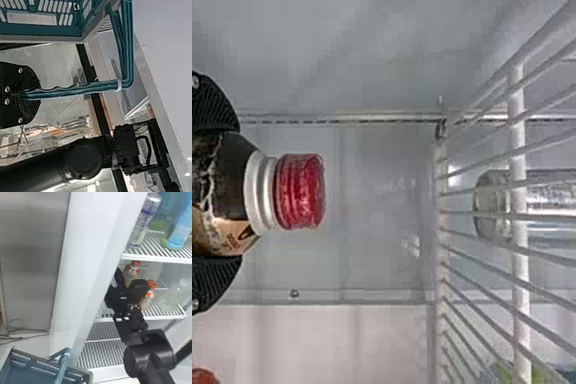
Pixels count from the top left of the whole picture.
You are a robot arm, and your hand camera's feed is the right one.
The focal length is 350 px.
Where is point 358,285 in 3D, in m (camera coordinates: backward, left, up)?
(-0.376, 0.028, -0.101)

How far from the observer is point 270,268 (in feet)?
1.21

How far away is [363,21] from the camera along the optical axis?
0.17 meters

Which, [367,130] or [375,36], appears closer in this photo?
[375,36]

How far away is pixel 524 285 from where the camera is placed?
18.2cm

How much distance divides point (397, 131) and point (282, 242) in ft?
0.57

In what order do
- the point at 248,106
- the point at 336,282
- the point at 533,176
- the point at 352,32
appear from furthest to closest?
1. the point at 336,282
2. the point at 248,106
3. the point at 533,176
4. the point at 352,32

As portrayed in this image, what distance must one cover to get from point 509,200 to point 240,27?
17.8 cm

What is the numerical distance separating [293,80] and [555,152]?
0.28m

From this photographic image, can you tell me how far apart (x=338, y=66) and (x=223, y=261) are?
145mm

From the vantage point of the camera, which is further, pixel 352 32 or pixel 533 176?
pixel 533 176

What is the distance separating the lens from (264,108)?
0.31m

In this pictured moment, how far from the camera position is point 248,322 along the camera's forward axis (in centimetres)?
34.7

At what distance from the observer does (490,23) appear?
0.590 feet

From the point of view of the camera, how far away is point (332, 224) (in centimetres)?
37.4

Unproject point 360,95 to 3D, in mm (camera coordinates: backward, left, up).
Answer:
(-286, 20, 80)

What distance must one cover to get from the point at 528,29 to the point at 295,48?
127 millimetres

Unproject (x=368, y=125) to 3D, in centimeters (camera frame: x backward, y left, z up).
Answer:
(-37.6, 1.7, 7.2)

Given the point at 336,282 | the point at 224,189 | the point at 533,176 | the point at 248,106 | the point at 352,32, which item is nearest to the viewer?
the point at 224,189

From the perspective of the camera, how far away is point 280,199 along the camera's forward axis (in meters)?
0.14

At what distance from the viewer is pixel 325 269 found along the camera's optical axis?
1.224 feet

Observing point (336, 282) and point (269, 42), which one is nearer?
point (269, 42)

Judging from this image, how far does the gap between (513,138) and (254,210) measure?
139 millimetres
